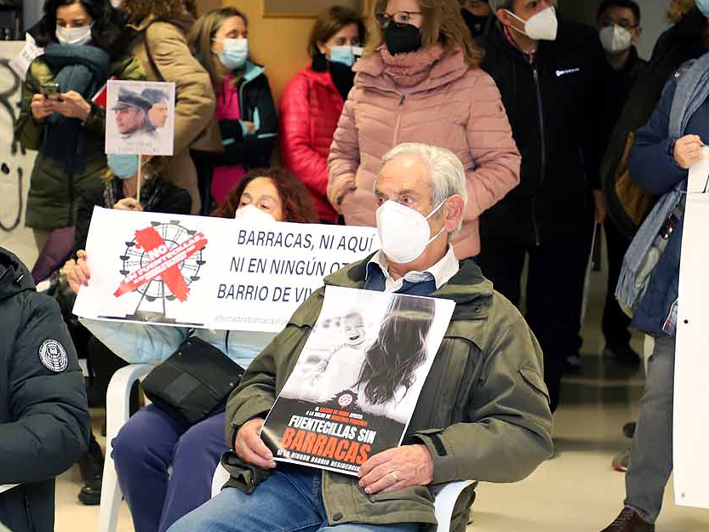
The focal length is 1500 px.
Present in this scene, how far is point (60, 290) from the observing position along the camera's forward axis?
4.76 metres

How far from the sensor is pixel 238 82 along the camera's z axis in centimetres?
601

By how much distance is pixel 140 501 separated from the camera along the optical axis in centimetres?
360

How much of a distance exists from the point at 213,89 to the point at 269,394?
2.79 metres

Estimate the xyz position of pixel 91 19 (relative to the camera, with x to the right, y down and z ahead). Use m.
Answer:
(-0.97, -0.91, 5.45)

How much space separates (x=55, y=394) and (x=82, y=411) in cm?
6

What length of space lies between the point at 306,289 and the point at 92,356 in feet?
6.39

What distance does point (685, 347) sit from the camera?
407 centimetres

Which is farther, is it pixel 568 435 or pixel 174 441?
pixel 568 435

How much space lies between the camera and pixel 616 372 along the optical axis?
664cm

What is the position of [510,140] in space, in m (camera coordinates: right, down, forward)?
(0.48, -0.39, 4.64)

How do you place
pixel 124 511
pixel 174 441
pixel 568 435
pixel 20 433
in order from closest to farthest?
pixel 20 433
pixel 174 441
pixel 124 511
pixel 568 435

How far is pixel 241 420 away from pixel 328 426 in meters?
0.22

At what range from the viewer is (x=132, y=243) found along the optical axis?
12.3 feet

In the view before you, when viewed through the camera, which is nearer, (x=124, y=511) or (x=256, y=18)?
(x=124, y=511)

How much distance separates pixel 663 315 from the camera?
433 cm

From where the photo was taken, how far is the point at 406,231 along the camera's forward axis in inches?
124

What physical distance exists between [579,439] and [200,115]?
5.96ft

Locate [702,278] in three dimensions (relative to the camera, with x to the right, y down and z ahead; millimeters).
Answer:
(932, 33, 4072)

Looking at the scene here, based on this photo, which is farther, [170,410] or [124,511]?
[124,511]

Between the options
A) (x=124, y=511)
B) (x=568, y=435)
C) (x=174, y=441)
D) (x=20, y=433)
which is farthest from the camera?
(x=568, y=435)

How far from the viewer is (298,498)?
3.03 metres

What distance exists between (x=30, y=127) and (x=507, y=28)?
5.86 feet
